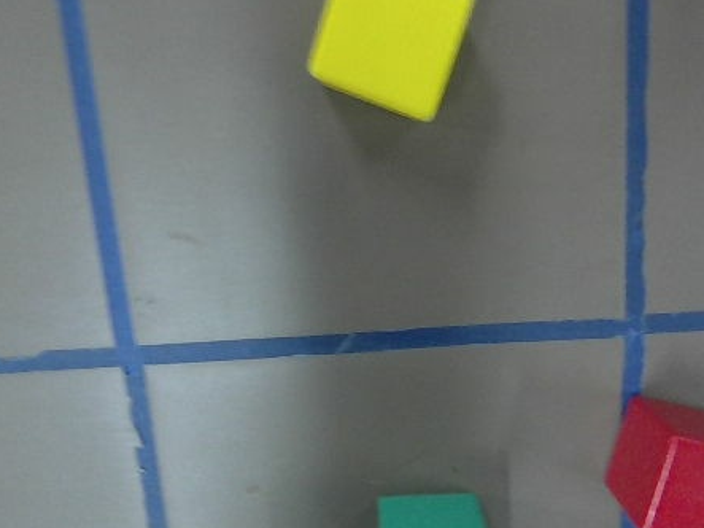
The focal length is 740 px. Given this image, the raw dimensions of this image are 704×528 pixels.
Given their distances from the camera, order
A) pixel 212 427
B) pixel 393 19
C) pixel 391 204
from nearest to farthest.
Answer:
pixel 393 19 < pixel 391 204 < pixel 212 427

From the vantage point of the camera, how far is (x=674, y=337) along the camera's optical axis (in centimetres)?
36.3

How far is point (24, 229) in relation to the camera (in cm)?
36.0

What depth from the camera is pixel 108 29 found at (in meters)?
0.341

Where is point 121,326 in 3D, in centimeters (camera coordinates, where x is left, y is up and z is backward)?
(11.4, -3.1, -36.8)

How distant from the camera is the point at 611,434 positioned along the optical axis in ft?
1.226

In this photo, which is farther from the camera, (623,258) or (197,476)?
(197,476)

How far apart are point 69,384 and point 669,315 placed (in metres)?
0.304

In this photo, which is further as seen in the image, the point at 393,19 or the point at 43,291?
the point at 43,291

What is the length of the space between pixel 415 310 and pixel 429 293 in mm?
11

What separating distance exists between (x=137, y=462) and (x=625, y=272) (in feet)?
0.872

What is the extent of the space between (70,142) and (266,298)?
0.382 ft

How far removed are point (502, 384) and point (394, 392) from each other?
5.5 centimetres

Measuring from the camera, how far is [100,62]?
0.344 meters

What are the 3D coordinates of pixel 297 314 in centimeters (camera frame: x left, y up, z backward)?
(2.7, -2.5, -36.5)

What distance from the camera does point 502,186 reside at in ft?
1.152

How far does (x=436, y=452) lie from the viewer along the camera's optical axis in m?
0.378

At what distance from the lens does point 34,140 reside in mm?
352

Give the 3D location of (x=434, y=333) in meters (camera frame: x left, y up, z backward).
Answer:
(-0.041, -0.035, -0.366)

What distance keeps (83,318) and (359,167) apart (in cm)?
15.6

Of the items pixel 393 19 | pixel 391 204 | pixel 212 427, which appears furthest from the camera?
pixel 212 427

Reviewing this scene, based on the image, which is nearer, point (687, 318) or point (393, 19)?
point (393, 19)

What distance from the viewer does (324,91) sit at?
0.345 metres
